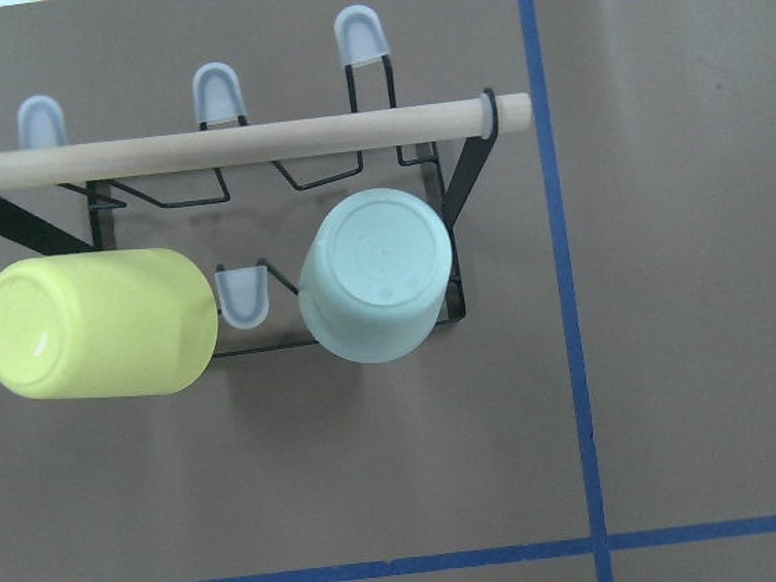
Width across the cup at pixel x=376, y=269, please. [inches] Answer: About 2.3 inches
